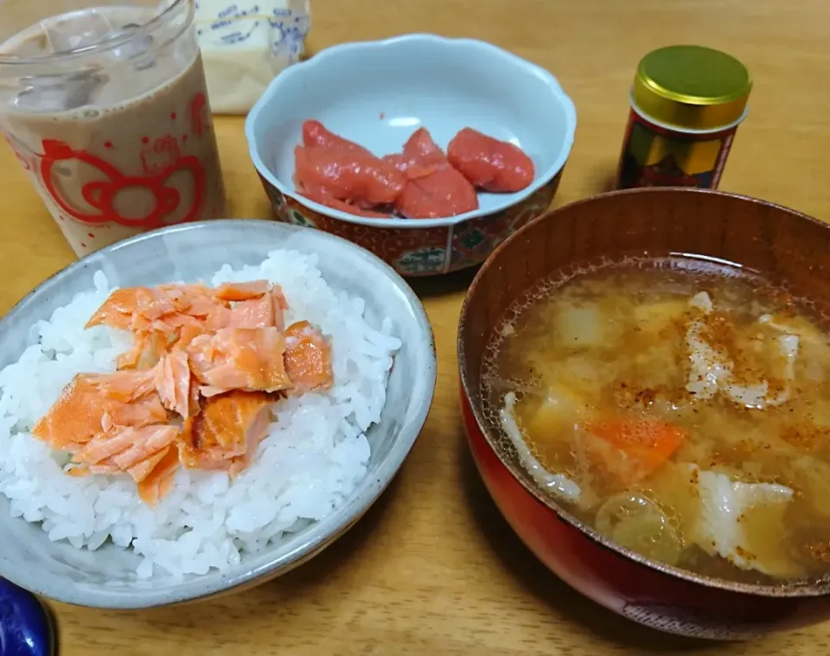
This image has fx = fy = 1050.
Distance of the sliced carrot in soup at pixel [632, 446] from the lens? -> It's about 300 mm away.
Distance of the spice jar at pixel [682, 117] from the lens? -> It's about 353 mm away.
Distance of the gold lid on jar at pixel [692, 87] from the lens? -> It's about 354 mm away.
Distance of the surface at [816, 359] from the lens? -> It's about 322 mm away.
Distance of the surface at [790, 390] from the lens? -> It's about 315 mm away.
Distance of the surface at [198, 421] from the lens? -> It's about 307 mm away.
